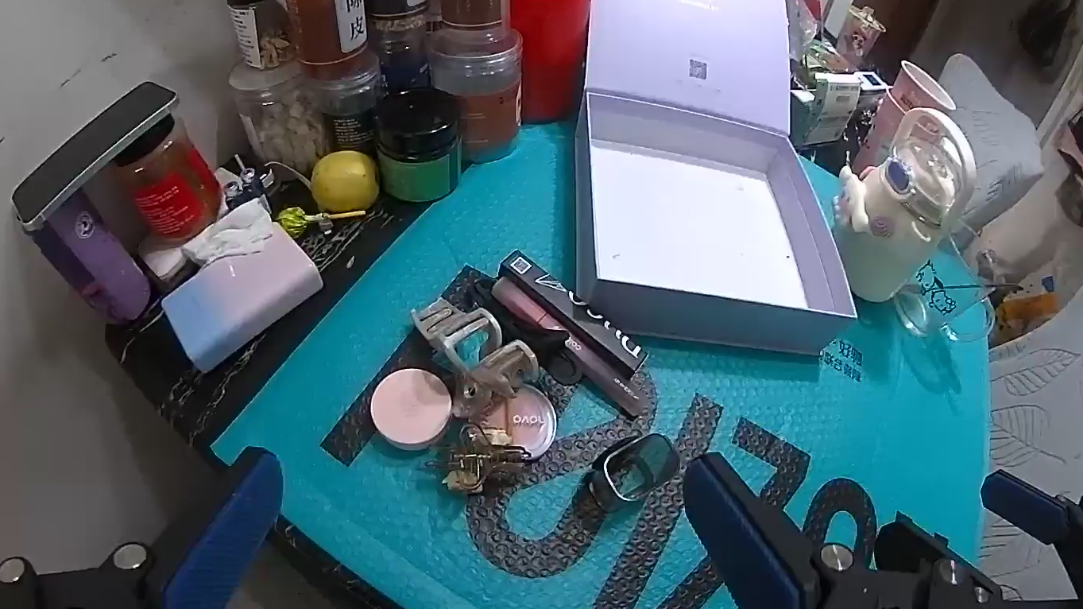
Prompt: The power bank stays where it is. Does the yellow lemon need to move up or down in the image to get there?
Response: down

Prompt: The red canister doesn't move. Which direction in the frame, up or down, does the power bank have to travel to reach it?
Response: up

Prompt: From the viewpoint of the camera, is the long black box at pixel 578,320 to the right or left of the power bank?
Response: right

